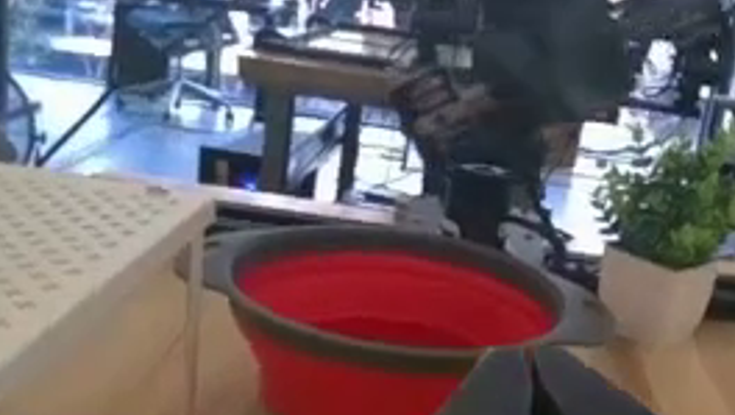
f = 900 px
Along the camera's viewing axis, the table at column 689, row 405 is 22.9 inches out.
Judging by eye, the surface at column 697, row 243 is 24.7 inches from the camera.
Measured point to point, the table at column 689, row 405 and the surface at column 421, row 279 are 7.8 inches apart.
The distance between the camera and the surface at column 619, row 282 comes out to 26.4 inches.
